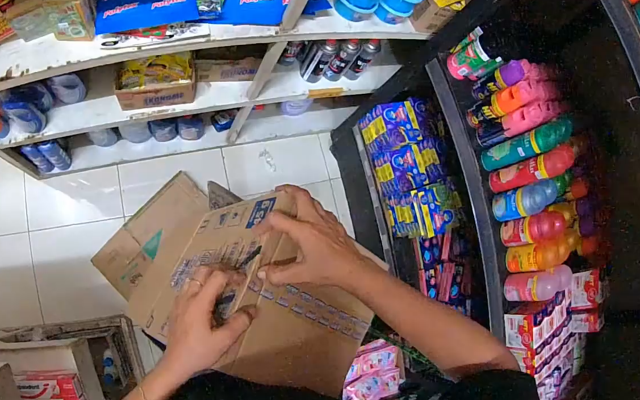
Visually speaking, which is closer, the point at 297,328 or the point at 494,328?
the point at 297,328

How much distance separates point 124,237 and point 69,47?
78.8 cm

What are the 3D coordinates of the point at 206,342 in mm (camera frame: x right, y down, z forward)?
(-107, 145, 319)

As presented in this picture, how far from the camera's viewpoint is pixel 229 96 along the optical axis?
0.918 metres

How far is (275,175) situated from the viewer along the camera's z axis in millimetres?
1373

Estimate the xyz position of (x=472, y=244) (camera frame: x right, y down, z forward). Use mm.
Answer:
(555, 166, 1174)

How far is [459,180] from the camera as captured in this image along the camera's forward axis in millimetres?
1133

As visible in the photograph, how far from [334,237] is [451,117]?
0.576m

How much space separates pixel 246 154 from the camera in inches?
53.34

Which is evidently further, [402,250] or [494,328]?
[402,250]

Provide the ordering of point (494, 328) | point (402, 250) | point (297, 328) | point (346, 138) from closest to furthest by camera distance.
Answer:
point (297, 328)
point (494, 328)
point (402, 250)
point (346, 138)

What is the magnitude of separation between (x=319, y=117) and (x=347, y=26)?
739mm

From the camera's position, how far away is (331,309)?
18.48 inches

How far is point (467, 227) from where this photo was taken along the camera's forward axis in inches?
46.90

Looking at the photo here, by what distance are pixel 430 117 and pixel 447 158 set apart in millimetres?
158

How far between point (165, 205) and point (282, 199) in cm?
89.3

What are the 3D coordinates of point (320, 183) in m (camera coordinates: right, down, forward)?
(0.002, -0.066, 1.434)

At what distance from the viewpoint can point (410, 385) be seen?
124.3 centimetres

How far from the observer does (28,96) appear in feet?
2.055

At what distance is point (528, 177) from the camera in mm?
683

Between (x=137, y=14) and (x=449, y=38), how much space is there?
0.961m

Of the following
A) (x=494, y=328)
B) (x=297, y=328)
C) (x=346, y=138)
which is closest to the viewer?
(x=297, y=328)
